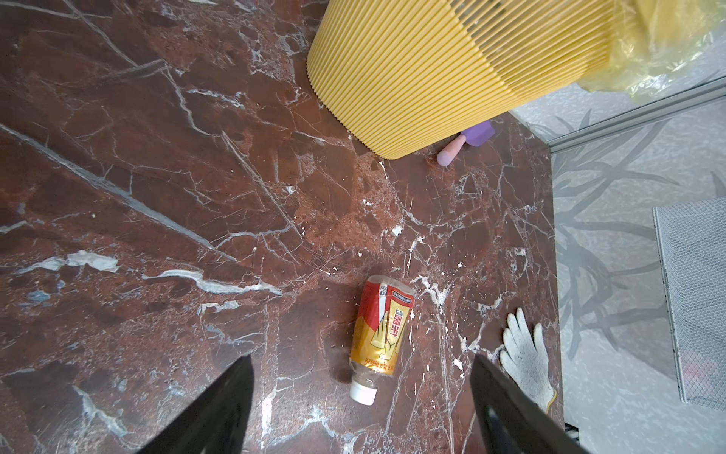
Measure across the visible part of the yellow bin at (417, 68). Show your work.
Real size ≈ 28.6 cm
Edges: (309, 79), (577, 79)
Apparent size = 577 - 309 = 268 px
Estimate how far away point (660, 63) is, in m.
0.176
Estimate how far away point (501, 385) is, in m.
0.076
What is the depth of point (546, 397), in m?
0.553
